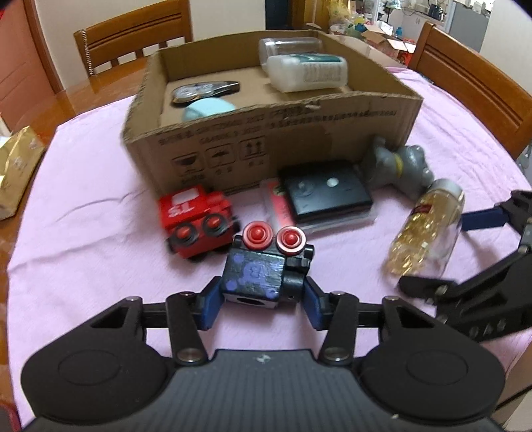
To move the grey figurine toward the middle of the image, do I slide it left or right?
left
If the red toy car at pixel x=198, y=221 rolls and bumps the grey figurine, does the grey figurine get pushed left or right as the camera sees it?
right
